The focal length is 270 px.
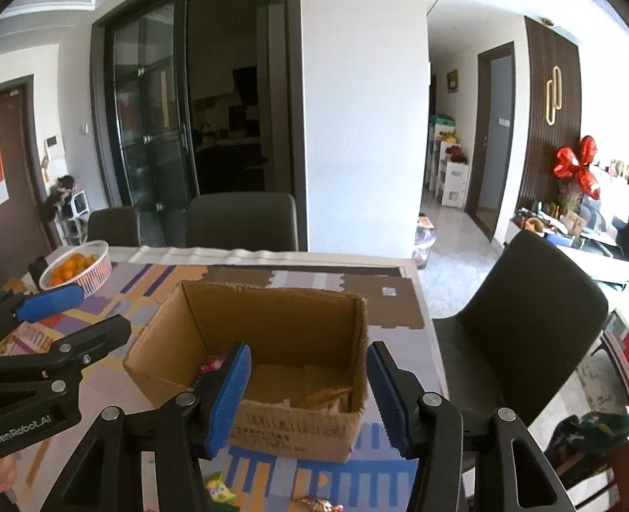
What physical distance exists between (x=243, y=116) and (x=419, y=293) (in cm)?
358.4

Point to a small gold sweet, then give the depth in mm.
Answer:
(316, 506), 190 mm

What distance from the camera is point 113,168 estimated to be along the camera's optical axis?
155.2 centimetres

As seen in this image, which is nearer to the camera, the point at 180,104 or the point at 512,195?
the point at 180,104

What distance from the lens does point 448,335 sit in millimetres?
716

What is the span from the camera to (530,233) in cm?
53.9

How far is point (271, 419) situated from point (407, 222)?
1.355m

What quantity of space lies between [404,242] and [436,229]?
140.9 centimetres

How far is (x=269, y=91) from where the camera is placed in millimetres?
1359

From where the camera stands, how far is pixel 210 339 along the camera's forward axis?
366 millimetres

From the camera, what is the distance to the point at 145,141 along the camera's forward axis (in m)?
1.463

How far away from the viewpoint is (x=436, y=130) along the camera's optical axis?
333.4cm

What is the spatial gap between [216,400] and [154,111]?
192.0 cm

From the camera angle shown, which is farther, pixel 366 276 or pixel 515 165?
pixel 515 165

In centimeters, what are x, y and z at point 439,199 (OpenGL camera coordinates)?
(172.6, 80.0, -339.9)

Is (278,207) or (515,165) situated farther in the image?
(515,165)

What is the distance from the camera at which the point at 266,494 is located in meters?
0.211

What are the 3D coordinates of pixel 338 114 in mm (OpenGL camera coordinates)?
(117, 678, -1160)
